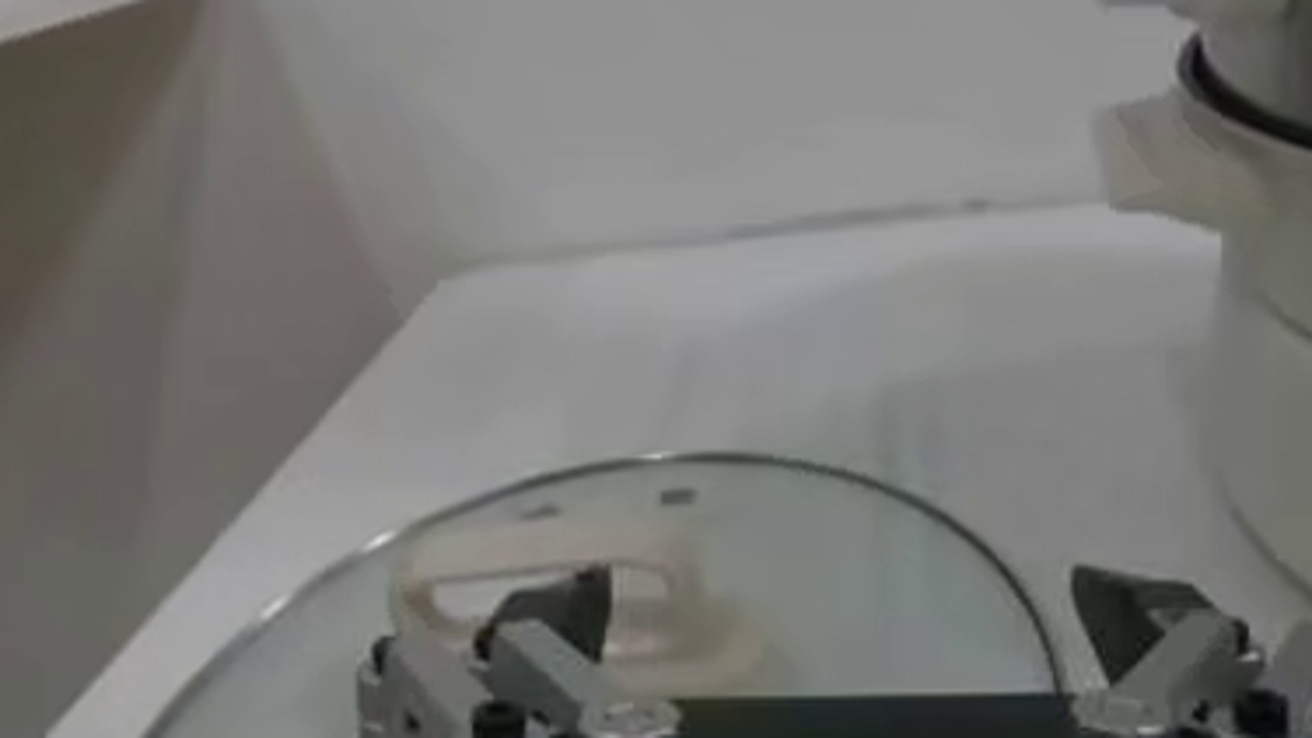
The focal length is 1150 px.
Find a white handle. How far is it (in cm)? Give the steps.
Position in the image: (1173, 176)
Edge pixels: (1104, 188), (1232, 153)
Size in pixels = √((1232 − 1104)² + (188 − 153)²) = 133 px
Real size ≈ 3.9 cm
Distance from the camera = focal length × real size / size in pixels = 1150 × 3.9 / 133 = 33.7 cm
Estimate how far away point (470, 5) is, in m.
0.658
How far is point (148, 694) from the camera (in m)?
0.386
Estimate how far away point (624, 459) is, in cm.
47.1
